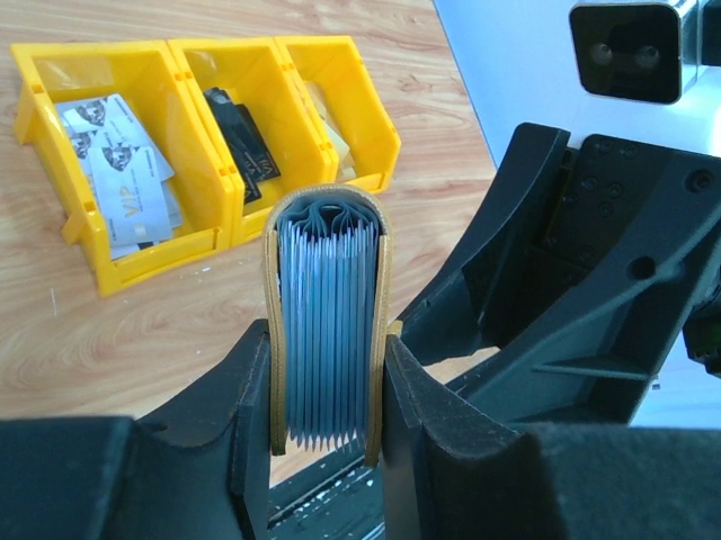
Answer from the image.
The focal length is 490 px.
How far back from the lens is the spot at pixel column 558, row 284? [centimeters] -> Approximately 20.5 cm
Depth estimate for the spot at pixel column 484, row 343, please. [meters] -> Approximately 0.216 m
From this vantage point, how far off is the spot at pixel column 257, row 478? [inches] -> Approximately 3.9 in
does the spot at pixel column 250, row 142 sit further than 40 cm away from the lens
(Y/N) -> Y
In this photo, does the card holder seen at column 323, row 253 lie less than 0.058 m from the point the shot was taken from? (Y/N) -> N
